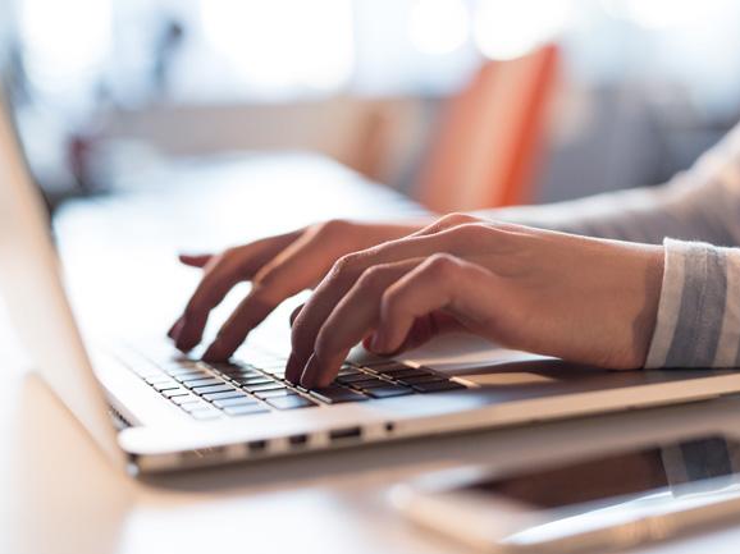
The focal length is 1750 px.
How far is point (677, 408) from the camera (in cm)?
59.4
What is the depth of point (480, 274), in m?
0.579
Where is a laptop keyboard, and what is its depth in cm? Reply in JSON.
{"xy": [269, 383], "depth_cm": 61.5}
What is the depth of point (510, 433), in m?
0.570
